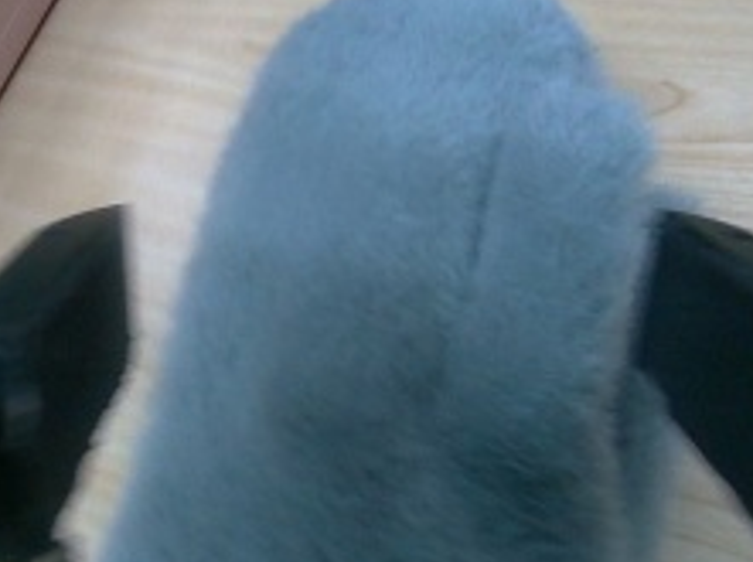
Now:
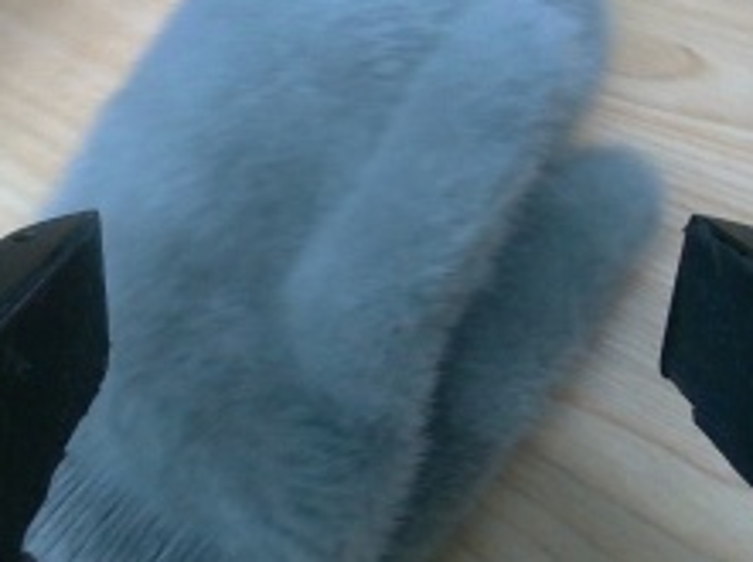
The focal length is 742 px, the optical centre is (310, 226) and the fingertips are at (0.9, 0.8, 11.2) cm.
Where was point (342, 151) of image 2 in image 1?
[449, 264]
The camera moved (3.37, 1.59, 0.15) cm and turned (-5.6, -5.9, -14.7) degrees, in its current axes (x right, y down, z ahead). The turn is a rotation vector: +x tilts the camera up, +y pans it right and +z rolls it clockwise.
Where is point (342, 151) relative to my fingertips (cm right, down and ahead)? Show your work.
In image 1: (449, 264)
Lens distortion: small
Corrected for the turn = (449, 264) rotated by (5.6, 5.9, 14.7) degrees = (523, 237)
Disparity in x = 523 − 342 = 181 px
Pixels from centre = 523 − 310 = 213 px
Depth = (focal length × move right − pixels from centre × move ahead) / disparity = (742 × 3.37 − 213 × 0.15) / 181 = (2500.54 − 31.95) / 181 = 2468.59 / 181 = 13.6 cm
Right of the camera = (x − centre x) × depth / focal length = (342 − 310) × 13.6 / 742 = 0.6 cm
Down from the camera = (y − centre y) × depth / focal length = (151 − 226) × 13.6 / 742 = -1.4 cm
Offset = (right, down, depth) − fingertips = (0.6, -1.4, 13.6) − (0.9, 0.8, 11.2) = (-0.3, -2.2, 2.4) cm
Between the fingers? no
